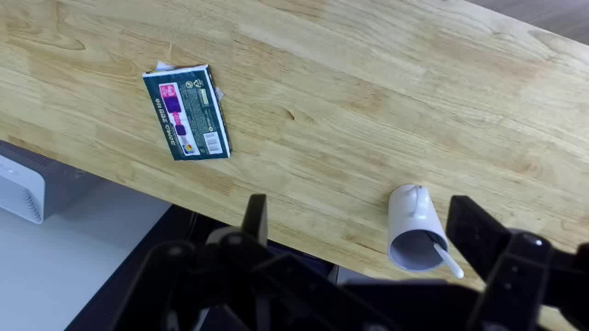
The mug near (407, 211) and the dark green packet near (186, 115) sit about 0.385 meters from each other.
The span of the dark green packet near (186, 115) along its longest direction is 0.163 meters.
The camera sees the mug near (407, 211) at a depth of 0.507 meters.
